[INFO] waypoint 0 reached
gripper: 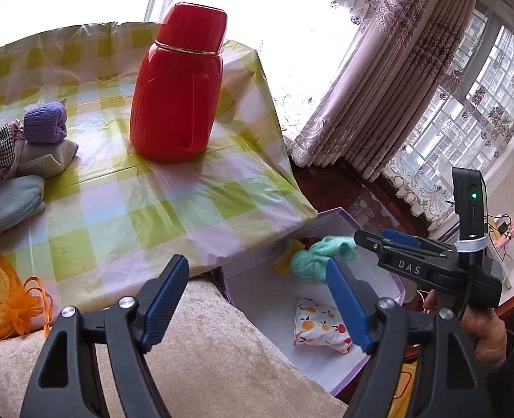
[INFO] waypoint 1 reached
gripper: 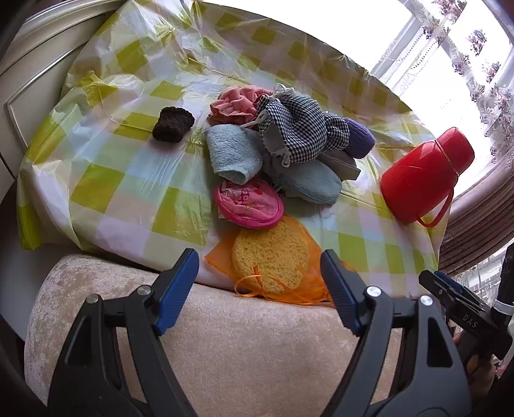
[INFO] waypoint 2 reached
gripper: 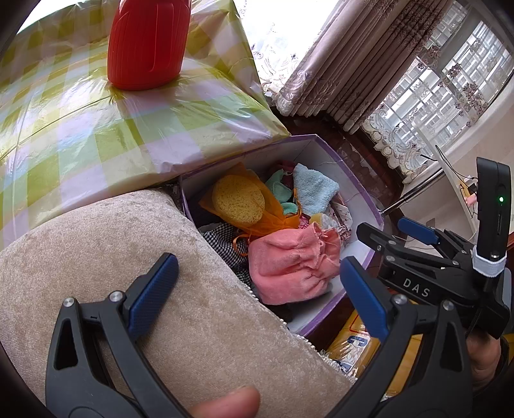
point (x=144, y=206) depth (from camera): 14.1 centimetres
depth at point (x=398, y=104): 149.3 centimetres
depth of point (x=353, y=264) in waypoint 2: 9.4 centimetres
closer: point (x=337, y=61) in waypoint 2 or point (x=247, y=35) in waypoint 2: Point (x=247, y=35) in waypoint 2
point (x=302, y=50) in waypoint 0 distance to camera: 87.4 centimetres
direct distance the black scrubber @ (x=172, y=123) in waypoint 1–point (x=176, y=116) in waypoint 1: 1.4 centimetres
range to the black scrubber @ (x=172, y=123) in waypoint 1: 21.6 centimetres
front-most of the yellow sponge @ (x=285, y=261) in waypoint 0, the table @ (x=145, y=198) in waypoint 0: The table
